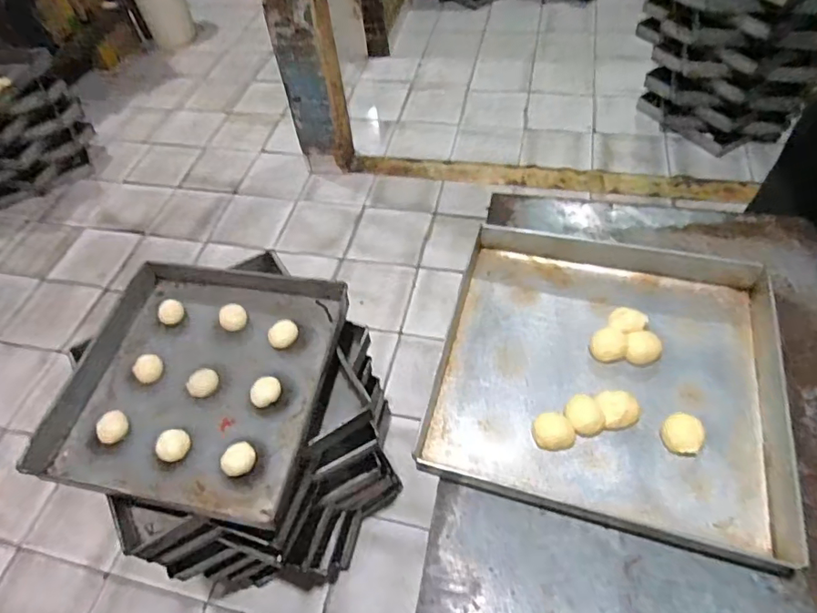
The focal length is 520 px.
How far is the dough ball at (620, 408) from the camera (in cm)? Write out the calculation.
Edges: (600, 410), (640, 410)
True size: about 5.8 cm
Size in pixels = 640 - 600 = 40 px
Depth = focal length * true size / size in pixels = 520 * 5.8 / 40 = 75.4 cm
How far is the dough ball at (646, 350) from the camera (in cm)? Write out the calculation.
Edges: (625, 348), (663, 348)
True size: about 5.8 cm
Size in pixels = 663 - 625 = 38 px
Depth = focal length * true size / size in pixels = 520 * 5.8 / 38 = 79.4 cm
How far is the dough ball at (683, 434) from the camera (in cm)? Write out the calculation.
Edges: (659, 434), (705, 434)
True size: about 6.3 cm
Size in pixels = 705 - 659 = 46 px
Depth = focal length * true size / size in pixels = 520 * 6.3 / 46 = 71.2 cm
